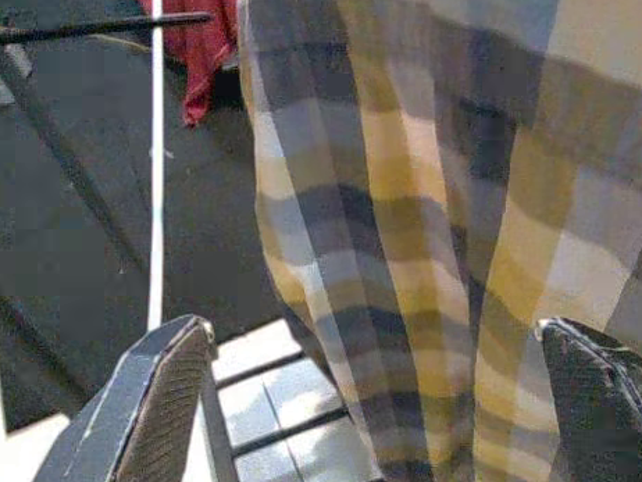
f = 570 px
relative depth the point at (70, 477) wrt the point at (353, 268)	-33.9 cm
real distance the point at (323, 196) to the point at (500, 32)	19.2 cm
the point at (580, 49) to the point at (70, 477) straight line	17.0 cm
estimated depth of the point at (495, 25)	19.2 cm
